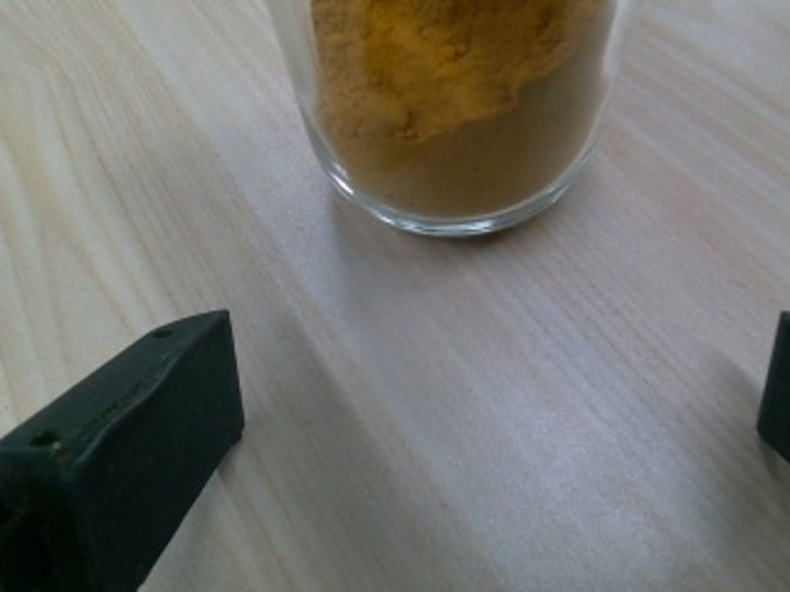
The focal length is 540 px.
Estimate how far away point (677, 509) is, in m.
0.117
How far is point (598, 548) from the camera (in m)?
0.114
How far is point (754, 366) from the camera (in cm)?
13.1
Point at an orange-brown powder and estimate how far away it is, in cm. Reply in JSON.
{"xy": [460, 87], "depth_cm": 10.4}
